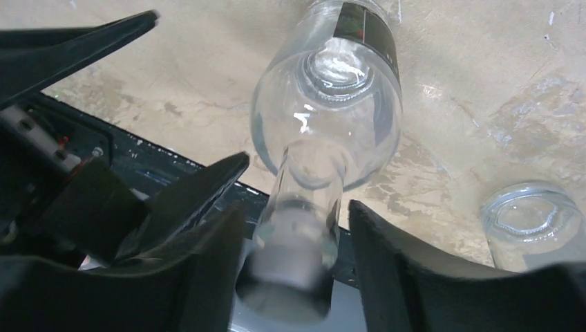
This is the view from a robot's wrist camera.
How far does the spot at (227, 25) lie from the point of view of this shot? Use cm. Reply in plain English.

The spot at (227, 25) appears at a camera distance of 28.4 centimeters.

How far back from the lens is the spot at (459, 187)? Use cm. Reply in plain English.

From where the picture was taken, the spot at (459, 187) is about 35.5 centimeters away.

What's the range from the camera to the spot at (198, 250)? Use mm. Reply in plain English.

The spot at (198, 250) appears at a camera distance of 81 millimeters.

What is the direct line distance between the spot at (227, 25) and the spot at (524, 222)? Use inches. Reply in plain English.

The real-world distance between the spot at (227, 25) and the spot at (524, 222) is approximately 16.0 inches.

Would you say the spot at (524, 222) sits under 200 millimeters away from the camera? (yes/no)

no

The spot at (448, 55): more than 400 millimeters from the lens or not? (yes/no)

no

